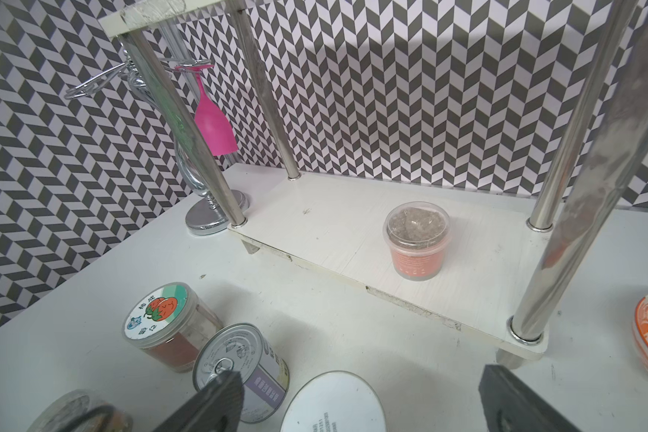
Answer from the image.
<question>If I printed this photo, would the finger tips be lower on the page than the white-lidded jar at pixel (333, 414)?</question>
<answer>no</answer>
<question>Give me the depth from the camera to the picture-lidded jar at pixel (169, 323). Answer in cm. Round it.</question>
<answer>29</answer>
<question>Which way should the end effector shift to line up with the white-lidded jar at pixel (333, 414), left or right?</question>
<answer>left</answer>
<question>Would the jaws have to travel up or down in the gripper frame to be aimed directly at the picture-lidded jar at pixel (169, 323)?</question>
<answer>down</answer>
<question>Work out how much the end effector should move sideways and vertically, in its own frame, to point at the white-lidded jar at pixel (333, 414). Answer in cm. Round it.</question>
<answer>1 left, 11 down</answer>
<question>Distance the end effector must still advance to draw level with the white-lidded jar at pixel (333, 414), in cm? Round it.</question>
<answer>5</answer>
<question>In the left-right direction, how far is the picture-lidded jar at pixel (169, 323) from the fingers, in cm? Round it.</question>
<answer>21 left</answer>
